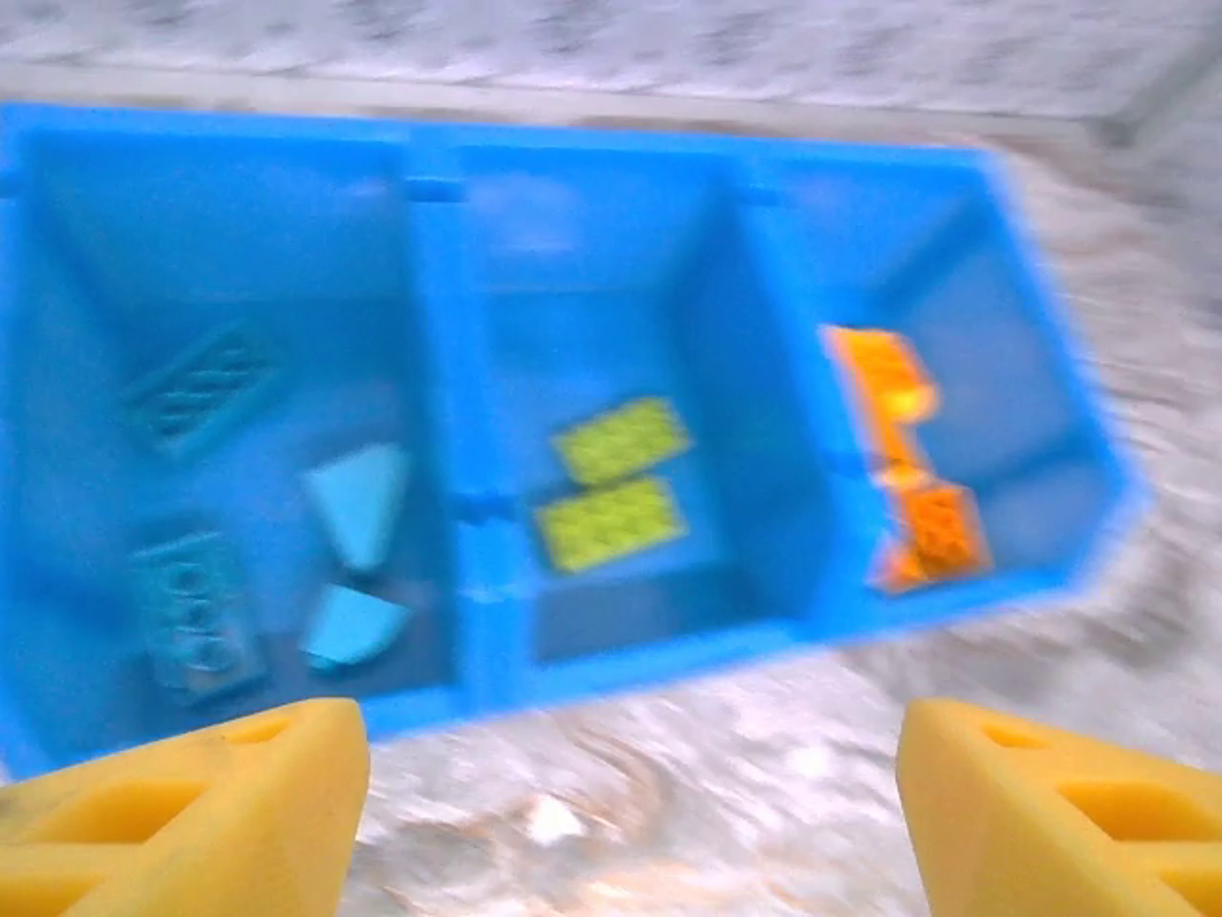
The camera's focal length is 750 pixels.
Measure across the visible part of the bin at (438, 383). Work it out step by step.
Physical size ≈ 24.2 cm
Edge pixels: (571, 130), (571, 698)
Apparent size = 698 - 130 = 568 px
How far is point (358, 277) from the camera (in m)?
0.375
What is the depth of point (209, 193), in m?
0.305
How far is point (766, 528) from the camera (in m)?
0.353
